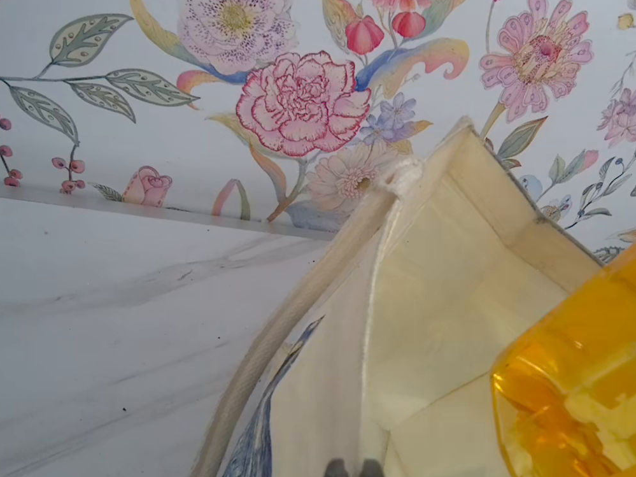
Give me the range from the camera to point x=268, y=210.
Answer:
Maybe 23.9 inches.
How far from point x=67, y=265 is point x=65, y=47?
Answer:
Best guess: 7.9 inches.
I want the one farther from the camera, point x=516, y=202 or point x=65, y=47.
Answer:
I think point x=65, y=47.
